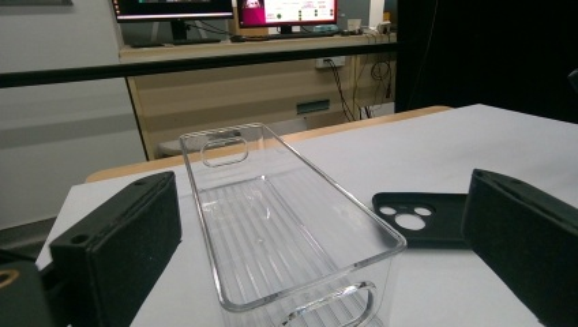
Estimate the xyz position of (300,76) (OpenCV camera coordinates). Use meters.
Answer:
(0.055, -0.462, 1.582)

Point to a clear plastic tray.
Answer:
(286, 225)

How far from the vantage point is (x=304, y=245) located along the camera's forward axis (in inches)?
10.31

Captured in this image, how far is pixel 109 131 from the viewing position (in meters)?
1.273

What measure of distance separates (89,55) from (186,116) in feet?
1.457

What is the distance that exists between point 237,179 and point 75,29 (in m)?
1.156

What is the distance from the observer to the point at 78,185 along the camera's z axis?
1.272ft

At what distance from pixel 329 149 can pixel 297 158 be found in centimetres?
21.2

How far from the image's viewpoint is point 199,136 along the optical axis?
0.339 m

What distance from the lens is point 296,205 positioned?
303mm

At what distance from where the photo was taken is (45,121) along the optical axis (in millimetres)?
1164

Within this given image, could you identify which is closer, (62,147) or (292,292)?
(292,292)

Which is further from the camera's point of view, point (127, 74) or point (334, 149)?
point (127, 74)

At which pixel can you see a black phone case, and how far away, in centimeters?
(417,220), 29.3 centimeters

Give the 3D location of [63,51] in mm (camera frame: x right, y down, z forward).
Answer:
(-854, -423, 1103)

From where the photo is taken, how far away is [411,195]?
31.8cm

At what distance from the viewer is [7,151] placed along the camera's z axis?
1.144 meters

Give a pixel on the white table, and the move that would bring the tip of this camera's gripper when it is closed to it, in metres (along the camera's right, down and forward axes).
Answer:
[479,145], offset (0.286, -0.036, 0.347)

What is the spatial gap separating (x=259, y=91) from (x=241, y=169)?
3.988 feet

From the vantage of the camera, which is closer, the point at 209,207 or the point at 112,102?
the point at 209,207
